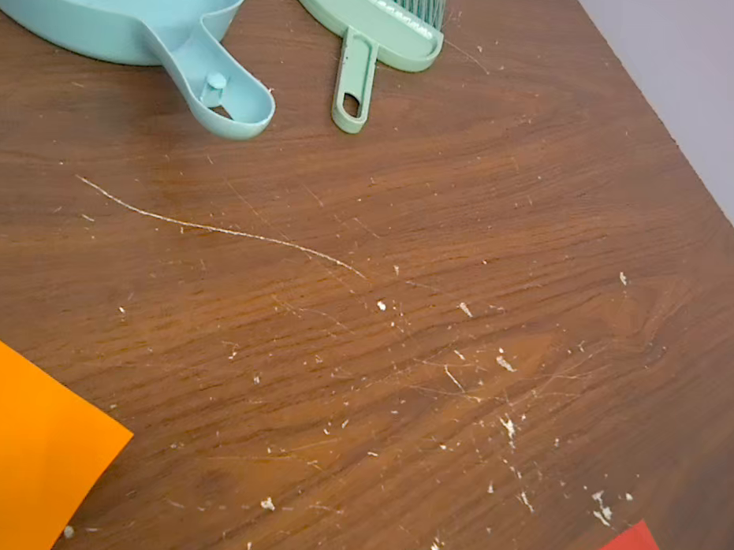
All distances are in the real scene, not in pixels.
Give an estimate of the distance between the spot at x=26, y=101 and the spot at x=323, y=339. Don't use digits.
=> six inches
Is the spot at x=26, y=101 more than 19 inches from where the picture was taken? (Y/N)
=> N
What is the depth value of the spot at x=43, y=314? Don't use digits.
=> seven inches
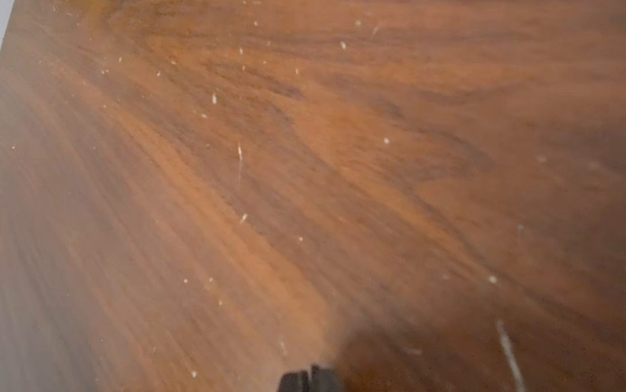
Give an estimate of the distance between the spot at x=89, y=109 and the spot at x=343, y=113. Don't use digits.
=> seven inches
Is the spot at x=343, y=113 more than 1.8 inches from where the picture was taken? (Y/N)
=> Y
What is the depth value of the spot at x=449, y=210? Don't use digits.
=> four inches
